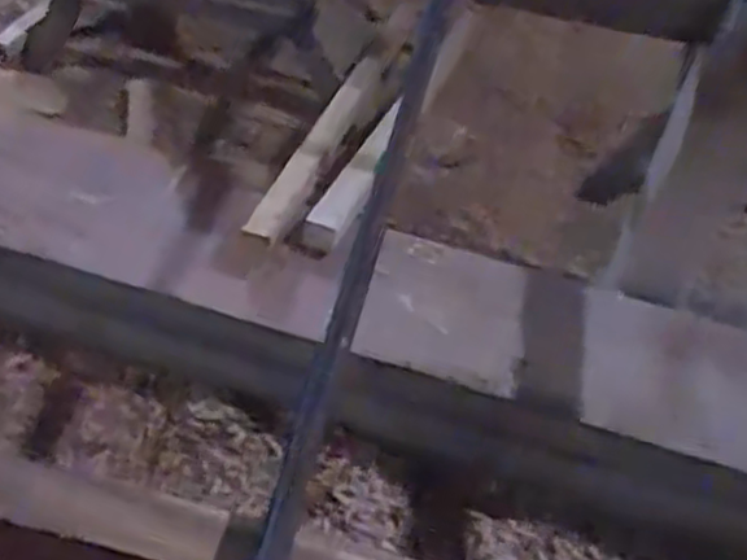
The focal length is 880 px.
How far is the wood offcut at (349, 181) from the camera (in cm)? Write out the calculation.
Endpoints: (399, 106), (299, 235)
True size ~ 25.6 cm
Size in pixels = sqrt((399 - 299)**2 + (235 - 106)**2) = 163 px
Distance from the camera = focal length * true size / size in pixels = 880 * 25.6 / 163 = 138.2 cm
